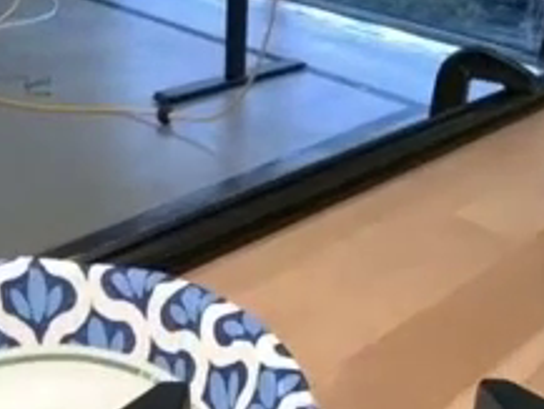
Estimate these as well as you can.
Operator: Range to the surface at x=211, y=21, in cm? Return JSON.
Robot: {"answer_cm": 392.8}
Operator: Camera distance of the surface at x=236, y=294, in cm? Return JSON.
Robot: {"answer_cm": 39.2}
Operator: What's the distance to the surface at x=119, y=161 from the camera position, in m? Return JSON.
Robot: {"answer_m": 2.522}
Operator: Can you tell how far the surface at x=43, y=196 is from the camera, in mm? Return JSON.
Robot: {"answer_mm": 2266}
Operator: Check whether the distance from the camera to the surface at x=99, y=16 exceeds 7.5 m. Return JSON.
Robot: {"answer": false}
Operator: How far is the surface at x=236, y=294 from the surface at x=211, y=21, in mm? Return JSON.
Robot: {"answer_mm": 3658}
